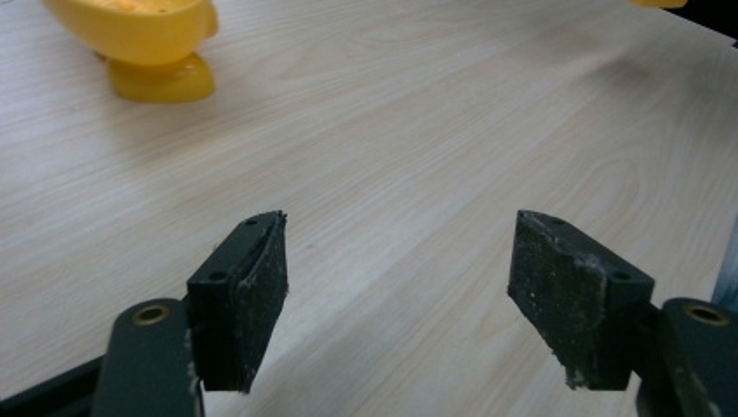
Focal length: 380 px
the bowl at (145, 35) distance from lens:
16.3 cm
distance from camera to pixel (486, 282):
16.4 cm
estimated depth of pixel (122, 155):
17.2 cm
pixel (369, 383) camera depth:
12.7 cm
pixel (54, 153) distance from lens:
16.5 cm
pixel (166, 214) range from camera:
15.6 cm
